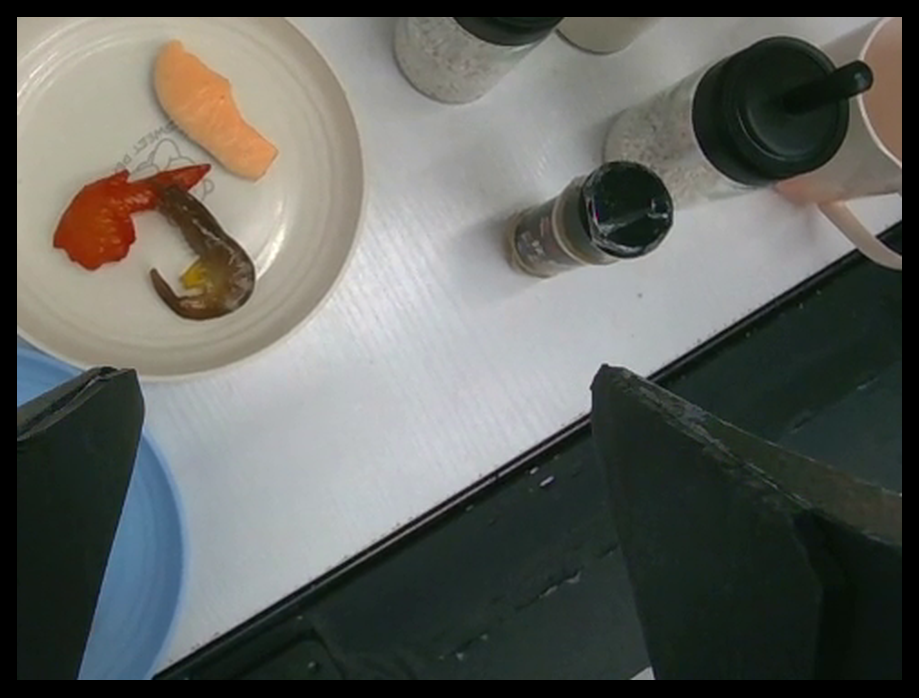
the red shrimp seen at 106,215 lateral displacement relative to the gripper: 12.5 centimeters to the left
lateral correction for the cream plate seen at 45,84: 15.9 centimeters to the left
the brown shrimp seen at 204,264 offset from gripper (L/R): 8.1 centimeters to the left
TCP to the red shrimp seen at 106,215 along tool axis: 18.4 centimeters
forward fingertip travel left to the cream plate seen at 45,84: 24.0 centimeters
